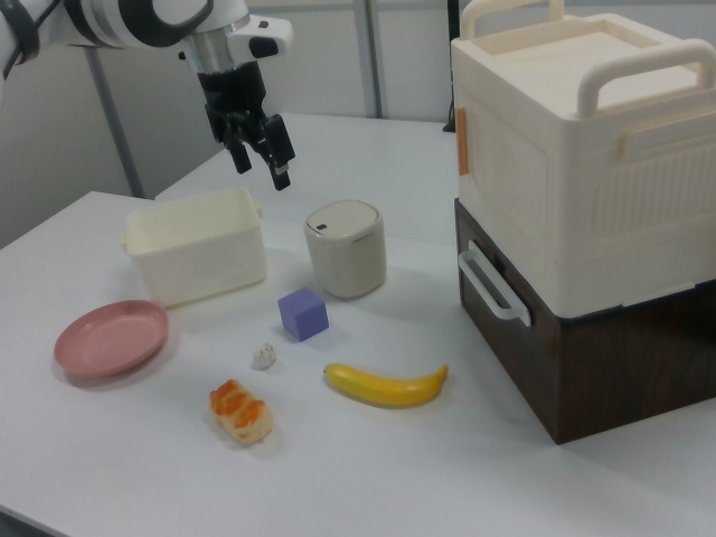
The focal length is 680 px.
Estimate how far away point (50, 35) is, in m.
0.725
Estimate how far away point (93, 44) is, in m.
0.752
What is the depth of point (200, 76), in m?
0.833
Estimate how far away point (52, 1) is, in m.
0.720
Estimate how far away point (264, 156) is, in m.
0.866
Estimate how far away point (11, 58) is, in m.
0.689
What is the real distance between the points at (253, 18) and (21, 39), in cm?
25.7
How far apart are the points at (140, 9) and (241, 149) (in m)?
0.288
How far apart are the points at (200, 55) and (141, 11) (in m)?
0.116
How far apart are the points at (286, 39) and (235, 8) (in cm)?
6.7
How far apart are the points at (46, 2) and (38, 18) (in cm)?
2.1
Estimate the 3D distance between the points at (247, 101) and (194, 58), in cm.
7.9
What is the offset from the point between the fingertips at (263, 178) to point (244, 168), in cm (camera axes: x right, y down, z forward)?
-3.0, -1.8, 2.6
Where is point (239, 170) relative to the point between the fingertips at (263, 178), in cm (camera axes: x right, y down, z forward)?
-3.6, -1.4, 2.2
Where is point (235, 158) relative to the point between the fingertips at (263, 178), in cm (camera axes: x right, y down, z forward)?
-4.0, -2.9, 1.0
